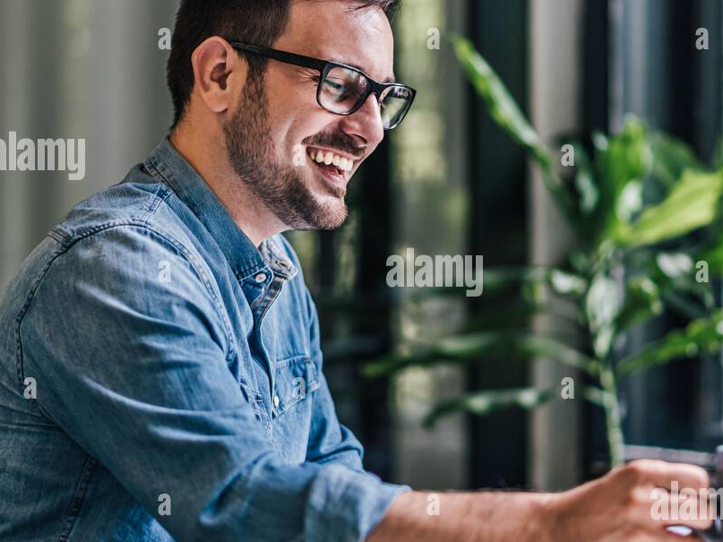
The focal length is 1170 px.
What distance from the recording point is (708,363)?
3130 mm

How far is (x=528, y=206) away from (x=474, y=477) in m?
0.82

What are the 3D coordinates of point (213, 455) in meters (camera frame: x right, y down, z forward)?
(-0.13, 0.17, 1.07)

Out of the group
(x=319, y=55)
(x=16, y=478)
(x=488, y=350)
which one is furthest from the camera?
(x=488, y=350)

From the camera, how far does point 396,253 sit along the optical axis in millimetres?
3776

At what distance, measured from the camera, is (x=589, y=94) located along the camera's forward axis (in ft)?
10.7

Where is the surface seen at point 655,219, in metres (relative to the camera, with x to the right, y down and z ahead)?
(0.71, -0.13, 2.81)

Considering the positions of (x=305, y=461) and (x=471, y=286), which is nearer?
(x=305, y=461)

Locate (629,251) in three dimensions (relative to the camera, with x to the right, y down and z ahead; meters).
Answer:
(0.72, -0.05, 3.13)

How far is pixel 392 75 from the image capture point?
1536 millimetres

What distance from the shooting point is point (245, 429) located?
1.10 metres

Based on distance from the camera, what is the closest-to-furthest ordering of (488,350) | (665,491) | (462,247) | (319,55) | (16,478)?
(665,491) < (16,478) < (319,55) < (488,350) < (462,247)

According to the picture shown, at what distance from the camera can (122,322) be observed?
3.71ft

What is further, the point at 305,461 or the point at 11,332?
the point at 305,461

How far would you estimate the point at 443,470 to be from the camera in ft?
12.1

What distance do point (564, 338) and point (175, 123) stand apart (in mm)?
2026

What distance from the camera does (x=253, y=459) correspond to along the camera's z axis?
1.08 metres

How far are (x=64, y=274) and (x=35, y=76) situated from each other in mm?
1838

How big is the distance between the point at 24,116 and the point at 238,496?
2.02m

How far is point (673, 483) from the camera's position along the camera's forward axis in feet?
3.29

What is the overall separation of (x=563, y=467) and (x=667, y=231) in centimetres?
82

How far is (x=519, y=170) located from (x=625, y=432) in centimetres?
85

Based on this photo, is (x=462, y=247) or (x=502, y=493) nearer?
(x=502, y=493)
